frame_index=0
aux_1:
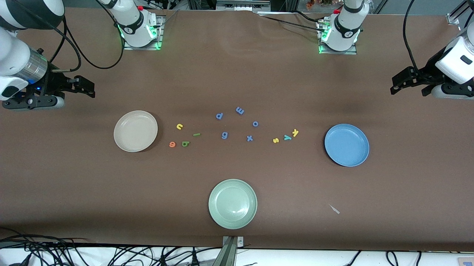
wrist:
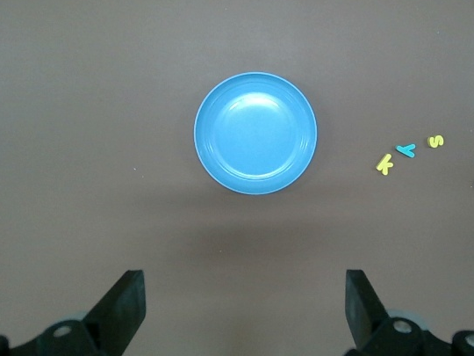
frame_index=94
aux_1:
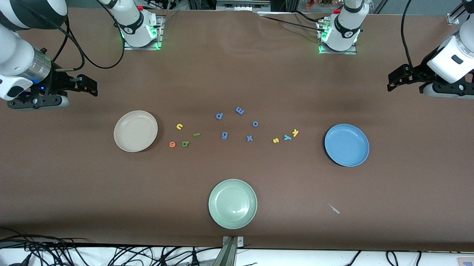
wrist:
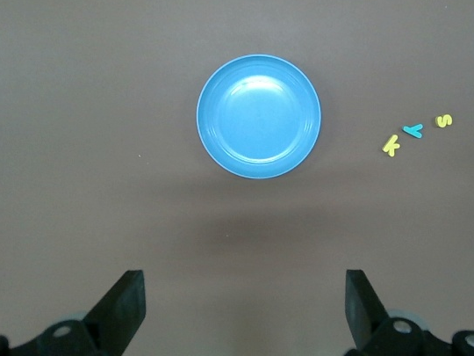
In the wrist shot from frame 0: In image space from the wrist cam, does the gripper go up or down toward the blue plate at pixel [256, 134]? up
